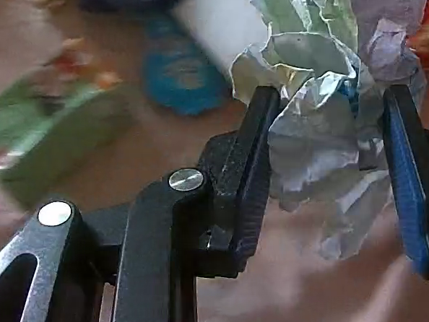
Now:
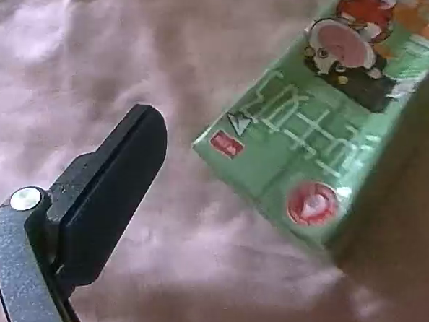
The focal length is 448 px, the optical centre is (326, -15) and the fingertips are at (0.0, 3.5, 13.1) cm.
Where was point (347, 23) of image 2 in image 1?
[52, 70]
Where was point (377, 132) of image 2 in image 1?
[43, 129]
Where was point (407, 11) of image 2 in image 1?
[91, 69]
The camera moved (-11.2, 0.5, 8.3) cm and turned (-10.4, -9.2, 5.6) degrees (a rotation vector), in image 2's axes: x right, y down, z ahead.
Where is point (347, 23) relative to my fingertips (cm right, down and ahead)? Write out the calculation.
Match in image 1: (52, 70)
Lens distortion: too large to triangulate
Depth ≈ 14.2 cm
Right of the camera = (x - centre x) × depth / focal length = (347 - 326) × 14.2 / 448 = 0.7 cm
Down from the camera = (y - centre y) × depth / focal length = (23 - (-15)) × 14.2 / 448 = 1.2 cm
Offset = (right, down, depth) - fingertips = (0.7, 1.2, 14.2) - (0.0, 3.5, 13.1) = (0.7, -2.3, 1.1) cm
Would the fingertips close on that exact spot? no
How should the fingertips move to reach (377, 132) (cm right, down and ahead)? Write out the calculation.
Match in image 1: (43, 129)
Lens distortion: too large to triangulate
Depth ≈ 11.7 cm
Right of the camera ≈ 1.4 cm
Down from the camera ≈ 4.0 cm
Offset = (right, down, depth) - fingertips = (1.4, 4.0, 11.7) - (0.0, 3.5, 13.1) = (1.4, 0.5, -1.4) cm
Would the fingertips close on that exact spot? yes
